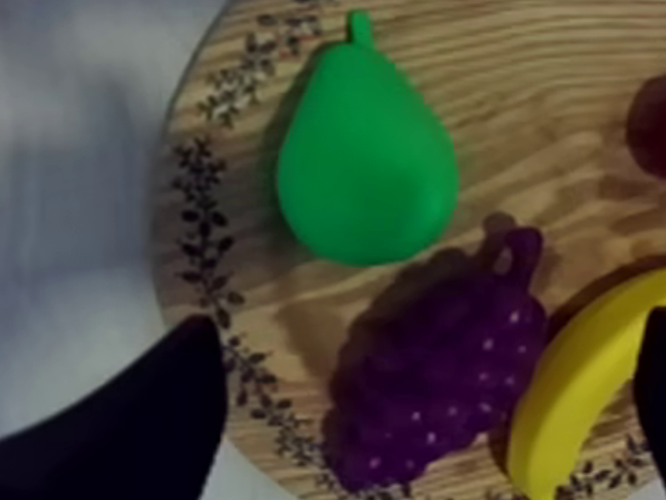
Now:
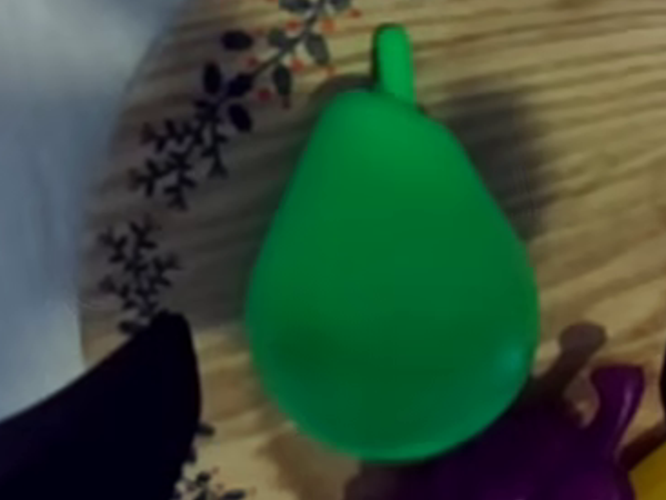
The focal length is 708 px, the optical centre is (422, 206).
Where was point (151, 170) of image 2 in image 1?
[211, 102]
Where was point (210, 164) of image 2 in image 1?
[249, 98]
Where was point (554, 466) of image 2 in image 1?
[485, 290]
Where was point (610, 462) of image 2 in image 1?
[525, 293]
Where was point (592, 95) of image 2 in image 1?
[484, 52]
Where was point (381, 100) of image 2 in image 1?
[356, 48]
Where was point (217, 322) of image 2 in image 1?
[250, 209]
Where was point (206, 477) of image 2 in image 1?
[236, 341]
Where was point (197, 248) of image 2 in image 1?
[238, 155]
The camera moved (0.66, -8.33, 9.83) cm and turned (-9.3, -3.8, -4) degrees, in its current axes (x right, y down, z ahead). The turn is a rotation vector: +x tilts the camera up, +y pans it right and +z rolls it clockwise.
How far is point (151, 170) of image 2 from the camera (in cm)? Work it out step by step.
Match in image 1: (211, 102)
Lens distortion: too large to triangulate
Depth ≈ 17.3 cm
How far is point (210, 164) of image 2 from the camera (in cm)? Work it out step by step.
Match in image 1: (249, 98)
Lens distortion: too large to triangulate
Depth ≈ 17.6 cm
